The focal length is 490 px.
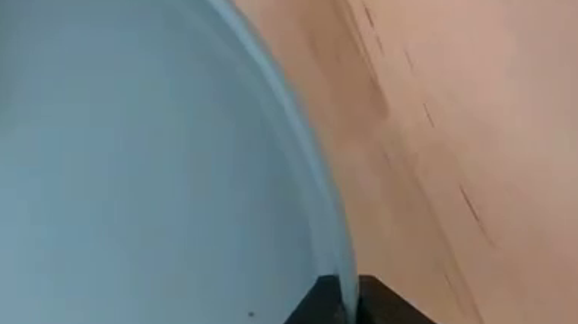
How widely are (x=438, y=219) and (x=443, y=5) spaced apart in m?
0.089

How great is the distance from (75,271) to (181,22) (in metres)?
0.080

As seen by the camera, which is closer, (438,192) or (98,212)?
(98,212)

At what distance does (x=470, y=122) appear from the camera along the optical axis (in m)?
0.196

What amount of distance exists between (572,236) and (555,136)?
37 millimetres

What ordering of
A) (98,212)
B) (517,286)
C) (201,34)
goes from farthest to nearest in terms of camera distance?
(517,286), (98,212), (201,34)

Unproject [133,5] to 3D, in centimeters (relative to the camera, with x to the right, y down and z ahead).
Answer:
(-3.5, -3.5, 11.8)

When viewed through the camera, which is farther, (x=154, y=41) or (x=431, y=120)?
(x=431, y=120)

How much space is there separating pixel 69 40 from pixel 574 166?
16.8cm

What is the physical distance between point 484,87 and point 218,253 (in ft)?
0.429

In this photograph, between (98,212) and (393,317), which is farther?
(98,212)

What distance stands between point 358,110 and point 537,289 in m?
0.104

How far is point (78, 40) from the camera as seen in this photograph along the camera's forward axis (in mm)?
126

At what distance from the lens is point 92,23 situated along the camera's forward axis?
0.123 m

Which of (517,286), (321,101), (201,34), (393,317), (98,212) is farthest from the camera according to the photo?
(321,101)

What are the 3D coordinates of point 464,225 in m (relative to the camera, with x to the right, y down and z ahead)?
(0.070, 0.025, 0.192)

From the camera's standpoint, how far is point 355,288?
93 millimetres

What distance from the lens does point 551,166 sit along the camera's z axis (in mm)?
179

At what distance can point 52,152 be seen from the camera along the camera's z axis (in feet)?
0.452

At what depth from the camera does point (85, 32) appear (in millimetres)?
125

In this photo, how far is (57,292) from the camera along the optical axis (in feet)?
0.482

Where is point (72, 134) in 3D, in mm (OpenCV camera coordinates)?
(-57, -7, 134)

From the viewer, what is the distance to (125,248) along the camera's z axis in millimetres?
135
